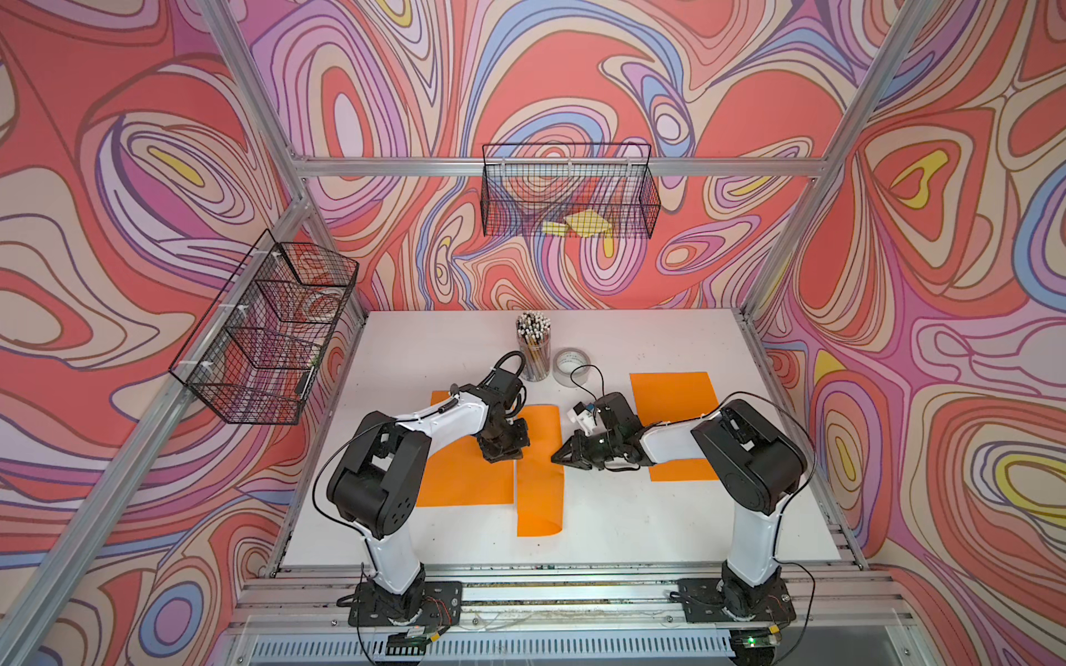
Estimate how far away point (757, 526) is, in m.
0.564
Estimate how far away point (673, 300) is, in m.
1.258
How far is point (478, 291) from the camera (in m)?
1.213
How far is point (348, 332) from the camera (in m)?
1.223
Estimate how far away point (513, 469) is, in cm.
91.4
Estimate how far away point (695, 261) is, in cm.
115.0
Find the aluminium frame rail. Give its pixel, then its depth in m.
(629, 596), 0.772 m
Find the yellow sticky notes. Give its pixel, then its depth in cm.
(587, 221), 93.3 cm
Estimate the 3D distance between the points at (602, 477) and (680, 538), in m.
0.195
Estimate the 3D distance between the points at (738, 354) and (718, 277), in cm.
23.4
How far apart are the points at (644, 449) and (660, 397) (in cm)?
34.1
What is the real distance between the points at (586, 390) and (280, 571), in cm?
72.4
